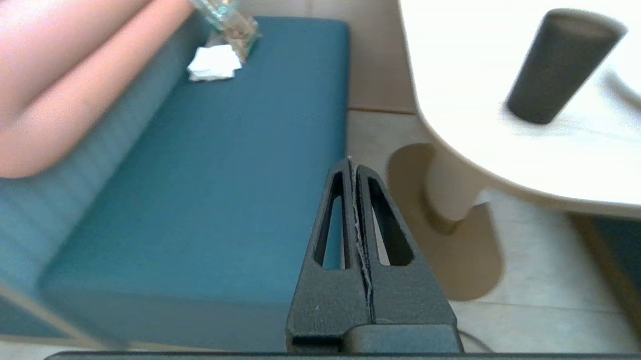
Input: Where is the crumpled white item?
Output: On the blue bench seat, next to a clear plastic bag
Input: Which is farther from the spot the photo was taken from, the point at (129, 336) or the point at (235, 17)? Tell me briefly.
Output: The point at (235, 17).
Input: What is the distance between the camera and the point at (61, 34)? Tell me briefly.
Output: 0.542 m from the camera.
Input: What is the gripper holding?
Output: The gripper isn't holding anything; its fingers are closed and empty.
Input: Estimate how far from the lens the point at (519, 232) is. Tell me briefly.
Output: It's roughly 1.195 m from the lens.
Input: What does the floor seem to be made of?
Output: Pale tiles
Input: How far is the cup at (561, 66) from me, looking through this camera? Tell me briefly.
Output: 0.359 m.
